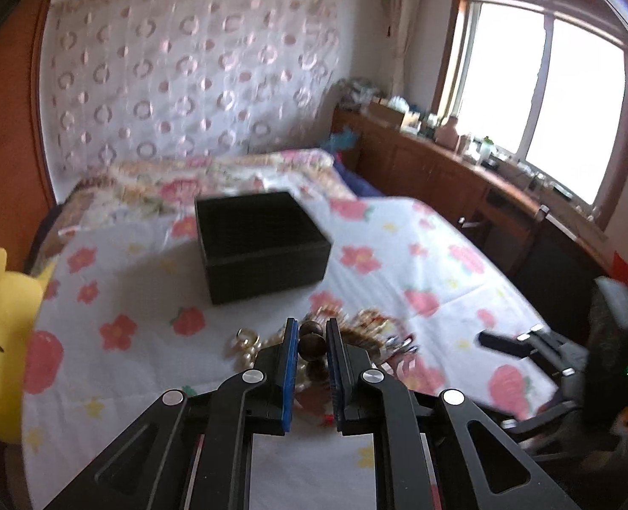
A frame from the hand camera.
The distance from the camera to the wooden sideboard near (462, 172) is 1233 millimetres.
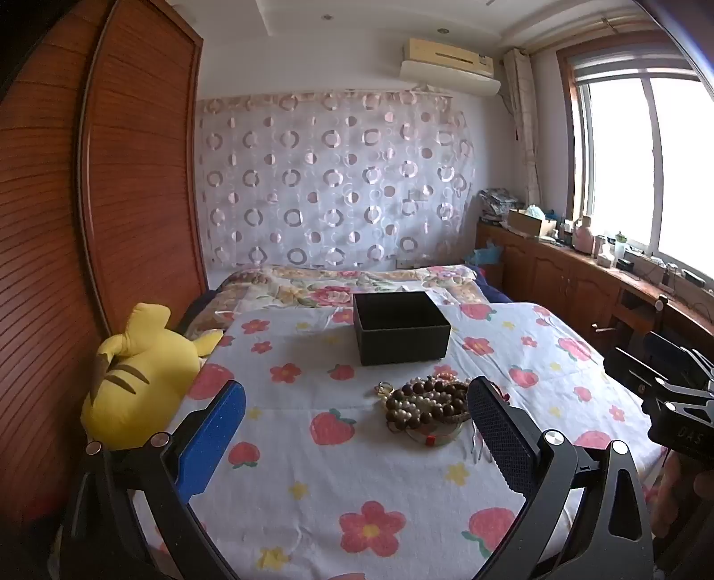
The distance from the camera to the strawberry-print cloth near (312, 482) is 213 millimetres.
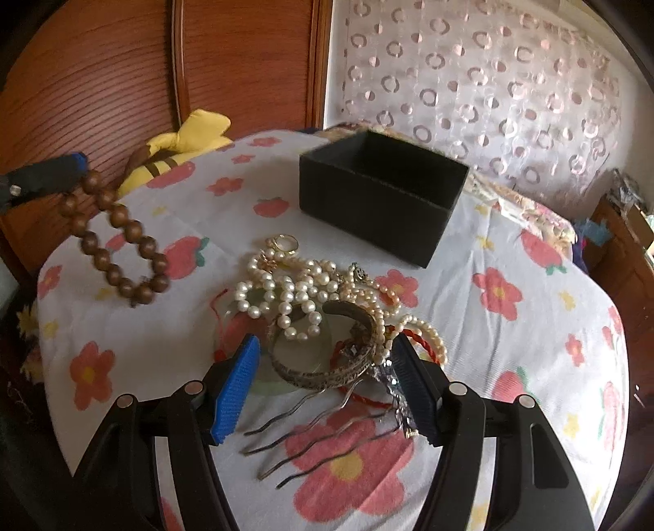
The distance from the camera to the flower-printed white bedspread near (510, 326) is 157 millimetres.
